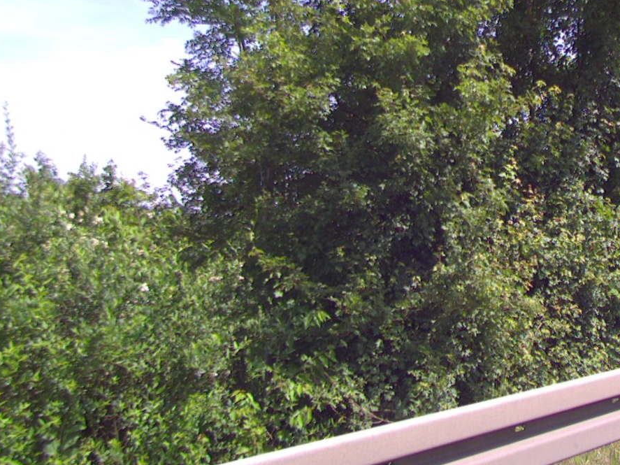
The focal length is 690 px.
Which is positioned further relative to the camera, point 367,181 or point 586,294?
point 586,294

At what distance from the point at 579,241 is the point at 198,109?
3569 millimetres

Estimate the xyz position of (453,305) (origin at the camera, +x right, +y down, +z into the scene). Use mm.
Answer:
(1103, 538, 5219)

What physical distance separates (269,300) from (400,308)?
1132 mm

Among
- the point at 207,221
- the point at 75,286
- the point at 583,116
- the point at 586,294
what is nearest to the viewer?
the point at 75,286

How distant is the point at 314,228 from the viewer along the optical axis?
5.62 meters

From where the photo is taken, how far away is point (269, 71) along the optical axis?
5.56m

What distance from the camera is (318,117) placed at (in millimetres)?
5910

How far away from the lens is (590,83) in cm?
714

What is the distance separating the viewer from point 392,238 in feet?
18.4

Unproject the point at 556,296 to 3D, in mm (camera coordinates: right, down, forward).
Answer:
(2252, 569, 6109)

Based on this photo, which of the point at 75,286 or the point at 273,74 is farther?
the point at 273,74

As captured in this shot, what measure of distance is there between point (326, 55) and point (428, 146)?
1594mm

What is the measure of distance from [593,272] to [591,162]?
1.27 meters

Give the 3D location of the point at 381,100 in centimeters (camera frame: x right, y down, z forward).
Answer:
(57, -98, 534)

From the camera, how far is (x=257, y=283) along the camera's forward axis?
610 cm

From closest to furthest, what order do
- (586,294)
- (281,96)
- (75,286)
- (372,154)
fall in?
(75,286) → (372,154) → (281,96) → (586,294)

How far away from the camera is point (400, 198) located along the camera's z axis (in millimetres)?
6141

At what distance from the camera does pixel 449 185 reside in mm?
5491

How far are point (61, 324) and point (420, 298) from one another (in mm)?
2509

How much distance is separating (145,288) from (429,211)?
2.42 m

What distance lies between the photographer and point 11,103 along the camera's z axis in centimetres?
474

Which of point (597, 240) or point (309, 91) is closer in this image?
point (309, 91)
